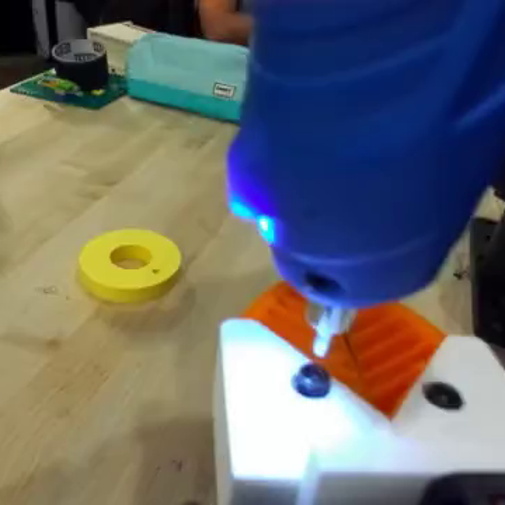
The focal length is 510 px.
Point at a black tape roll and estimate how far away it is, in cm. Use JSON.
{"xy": [80, 55], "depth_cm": 81.3}
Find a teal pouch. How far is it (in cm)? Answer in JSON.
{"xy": [187, 72], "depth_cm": 77.2}
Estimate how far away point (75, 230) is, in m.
0.508
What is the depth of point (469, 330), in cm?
42.4
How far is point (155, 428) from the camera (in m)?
0.330
